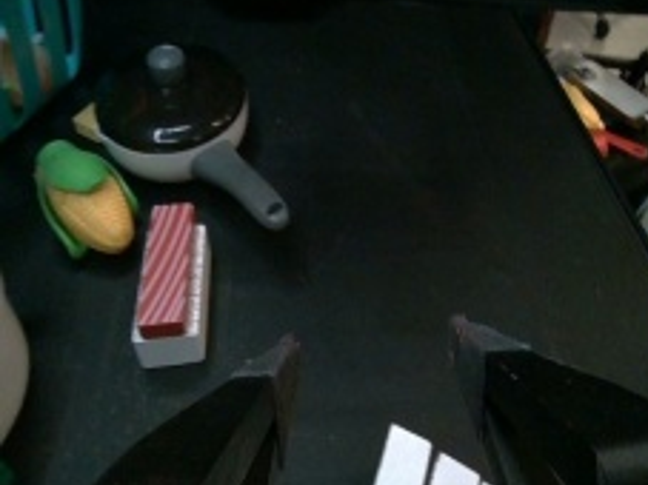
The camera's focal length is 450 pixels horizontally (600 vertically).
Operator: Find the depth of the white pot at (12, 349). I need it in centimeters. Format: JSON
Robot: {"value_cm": 22.6}
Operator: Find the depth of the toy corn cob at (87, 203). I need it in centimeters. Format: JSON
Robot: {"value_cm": 27.3}
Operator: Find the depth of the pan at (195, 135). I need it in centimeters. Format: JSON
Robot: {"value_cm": 30.8}
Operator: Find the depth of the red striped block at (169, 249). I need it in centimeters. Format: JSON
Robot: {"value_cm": 26.1}
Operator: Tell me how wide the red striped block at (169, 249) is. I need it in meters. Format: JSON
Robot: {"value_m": 0.026}
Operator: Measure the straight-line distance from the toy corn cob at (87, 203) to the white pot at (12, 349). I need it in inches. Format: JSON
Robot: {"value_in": 3.1}
